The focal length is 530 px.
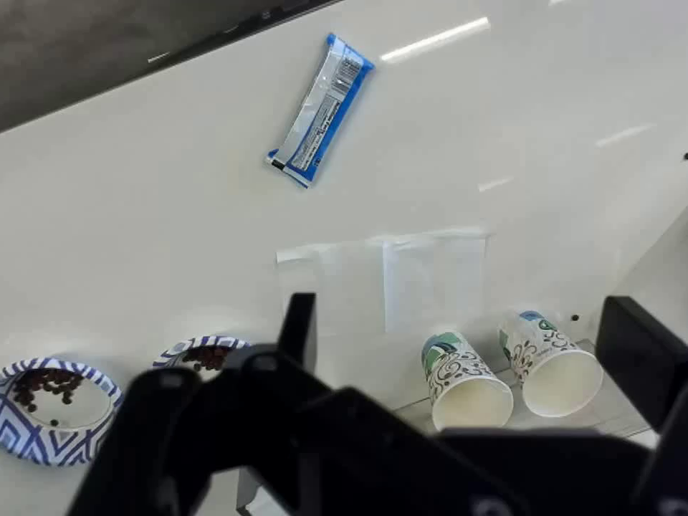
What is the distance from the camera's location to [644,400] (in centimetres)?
13.2

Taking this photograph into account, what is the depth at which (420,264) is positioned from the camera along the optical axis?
594 mm

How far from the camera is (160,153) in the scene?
507mm

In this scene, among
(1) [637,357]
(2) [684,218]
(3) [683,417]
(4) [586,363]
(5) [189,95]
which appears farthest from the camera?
(2) [684,218]

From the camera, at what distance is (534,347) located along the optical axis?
56.1cm

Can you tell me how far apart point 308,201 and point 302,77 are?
0.399 feet

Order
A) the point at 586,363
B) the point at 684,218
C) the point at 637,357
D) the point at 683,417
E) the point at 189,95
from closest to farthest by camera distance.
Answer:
the point at 683,417 < the point at 637,357 < the point at 189,95 < the point at 586,363 < the point at 684,218

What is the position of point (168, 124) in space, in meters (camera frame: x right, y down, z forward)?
(-0.164, -0.125, 0.497)

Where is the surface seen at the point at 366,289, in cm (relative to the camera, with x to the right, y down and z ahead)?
(2.6, 3.6, 59.9)

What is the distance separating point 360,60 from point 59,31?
1083mm

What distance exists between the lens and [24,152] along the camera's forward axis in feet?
1.617

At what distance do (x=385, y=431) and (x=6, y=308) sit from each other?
1.943 ft

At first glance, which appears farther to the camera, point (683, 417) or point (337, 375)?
point (337, 375)

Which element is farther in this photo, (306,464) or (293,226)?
(293,226)

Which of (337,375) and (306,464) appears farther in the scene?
(337,375)

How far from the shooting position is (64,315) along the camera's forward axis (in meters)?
0.568

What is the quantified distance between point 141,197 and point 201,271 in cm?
9.7

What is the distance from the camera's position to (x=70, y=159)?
0.500m

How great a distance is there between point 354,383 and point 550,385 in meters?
0.230

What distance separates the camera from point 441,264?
597mm

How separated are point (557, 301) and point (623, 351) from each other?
1.747 ft

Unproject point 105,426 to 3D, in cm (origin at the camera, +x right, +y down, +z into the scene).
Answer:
(-27.6, 19.6, 61.5)

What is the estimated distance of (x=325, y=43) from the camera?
48.2 cm
